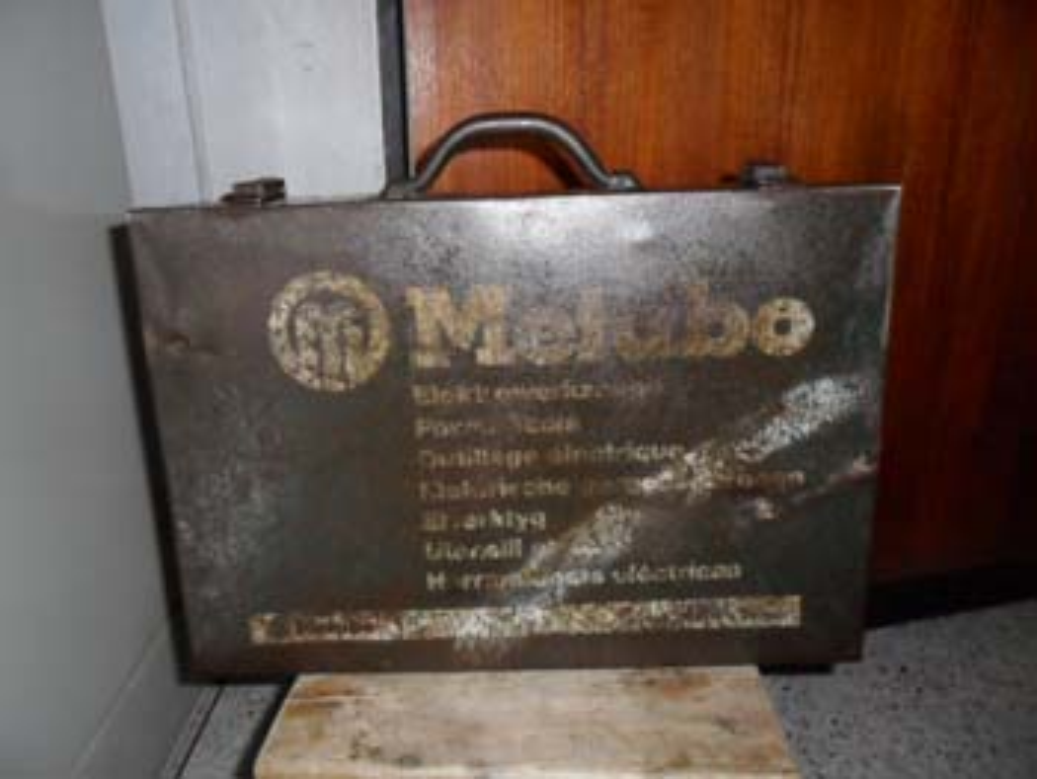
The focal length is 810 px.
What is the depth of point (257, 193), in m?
0.460
